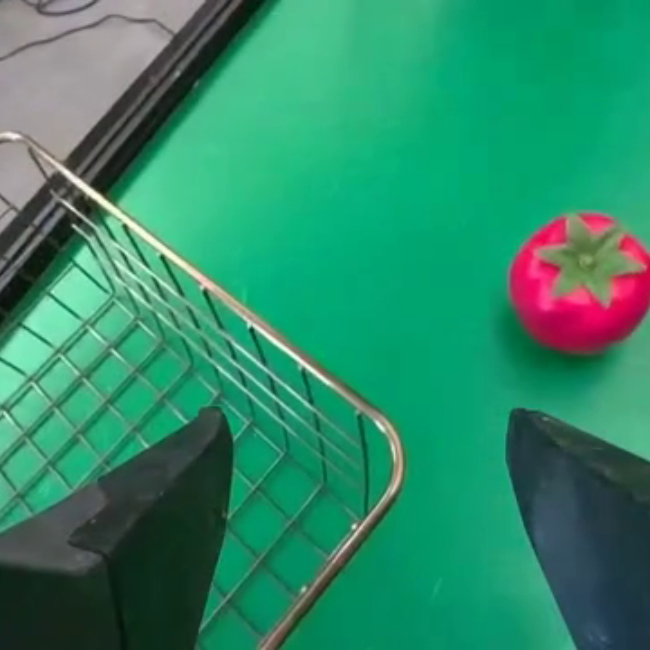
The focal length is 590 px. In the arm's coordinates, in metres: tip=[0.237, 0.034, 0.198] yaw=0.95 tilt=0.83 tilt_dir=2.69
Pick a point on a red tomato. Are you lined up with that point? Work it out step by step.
Red tomato: pixel (585, 273)
Going straight down, the gripper lands at: (418, 553)
Error right in the image ≈ 0.091 m
Error up in the image ≈ 0.117 m
Image right, in the arm's axes = (cos(yaw), sin(yaw)) = (cos(0.95), sin(0.95)) = (0.582, 0.813)
Image up, in the arm's axes = (-sin(yaw), cos(yaw)) = (-0.813, 0.582)
Move = error right × image right + error up × image up = 0.091 × (0.582, 0.813) + 0.117 × (-0.813, 0.582) = (-0.042, 0.142) m
New position = tip + move = (0.237, 0.034) + (-0.042, 0.142) = (0.195, 0.176) m
Distance to move = √((-0.042)² + 0.142²) = 0.148 m
Lined up (within 0.02 m)? 0.148 ≥ 0.02, so no
